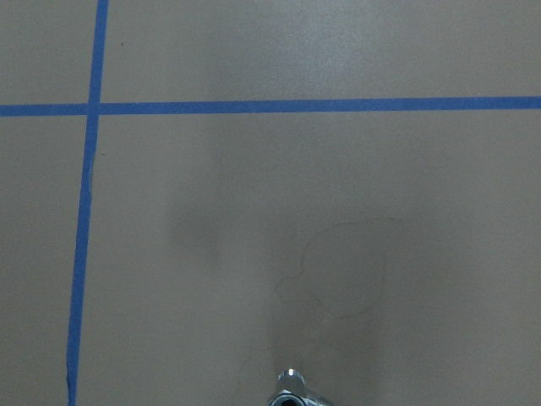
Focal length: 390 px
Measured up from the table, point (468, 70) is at 0.0in.
